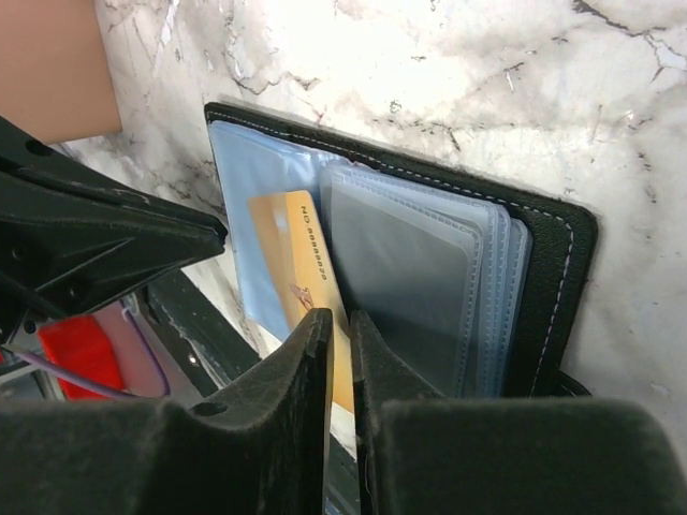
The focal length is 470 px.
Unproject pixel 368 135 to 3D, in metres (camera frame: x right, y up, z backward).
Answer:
(0.007, 0.035, -0.134)

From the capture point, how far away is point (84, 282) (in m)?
0.215

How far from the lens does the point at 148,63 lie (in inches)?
9.51

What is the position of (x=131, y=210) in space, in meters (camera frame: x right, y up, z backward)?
(-0.087, 0.019, -0.194)

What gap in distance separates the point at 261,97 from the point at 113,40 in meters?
0.158

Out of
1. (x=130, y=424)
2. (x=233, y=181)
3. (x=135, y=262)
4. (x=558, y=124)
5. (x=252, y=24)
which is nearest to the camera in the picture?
(x=130, y=424)

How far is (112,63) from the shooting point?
0.942 ft

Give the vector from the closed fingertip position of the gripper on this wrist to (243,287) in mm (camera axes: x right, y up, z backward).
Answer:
(-46, 6, -67)

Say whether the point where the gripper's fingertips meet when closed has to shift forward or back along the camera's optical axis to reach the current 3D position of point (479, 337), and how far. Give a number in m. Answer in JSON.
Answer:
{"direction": "back", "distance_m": 0.034}

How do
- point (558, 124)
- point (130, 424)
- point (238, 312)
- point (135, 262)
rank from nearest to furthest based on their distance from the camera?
point (130, 424)
point (558, 124)
point (135, 262)
point (238, 312)

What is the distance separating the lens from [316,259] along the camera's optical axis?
0.159m

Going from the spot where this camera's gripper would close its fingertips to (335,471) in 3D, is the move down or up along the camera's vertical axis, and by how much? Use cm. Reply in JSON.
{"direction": "down", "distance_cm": 9.0}

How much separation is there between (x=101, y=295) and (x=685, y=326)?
21.8 centimetres

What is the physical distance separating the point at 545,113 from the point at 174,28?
0.582ft

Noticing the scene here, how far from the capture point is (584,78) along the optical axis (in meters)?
0.084

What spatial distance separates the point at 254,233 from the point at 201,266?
0.108m

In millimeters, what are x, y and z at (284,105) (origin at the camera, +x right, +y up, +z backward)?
(-20, 52, -161)

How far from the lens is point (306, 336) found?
116mm

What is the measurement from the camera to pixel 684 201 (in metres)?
0.078

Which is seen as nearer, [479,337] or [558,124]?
[558,124]

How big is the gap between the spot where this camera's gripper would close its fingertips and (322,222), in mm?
32

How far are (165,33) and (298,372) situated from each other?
18.9cm

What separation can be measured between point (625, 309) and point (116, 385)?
2.673 feet

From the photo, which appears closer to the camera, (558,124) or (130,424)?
(130,424)

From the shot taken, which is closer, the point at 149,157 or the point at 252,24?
the point at 252,24

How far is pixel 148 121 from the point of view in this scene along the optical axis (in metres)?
0.270

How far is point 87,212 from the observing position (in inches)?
7.24
